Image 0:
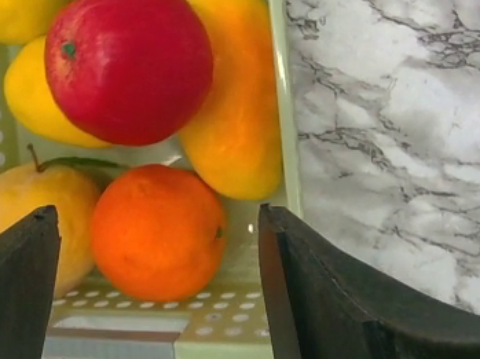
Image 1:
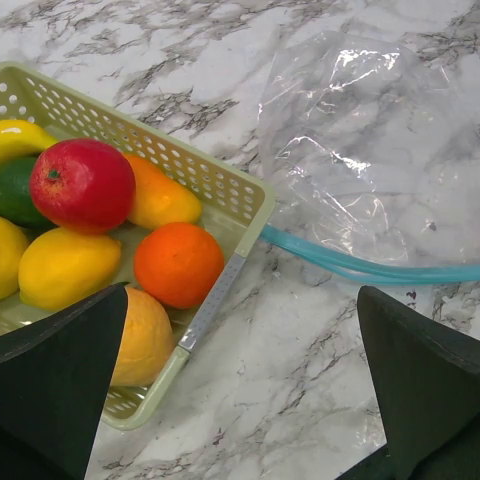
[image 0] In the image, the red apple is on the left.
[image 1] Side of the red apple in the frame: left.
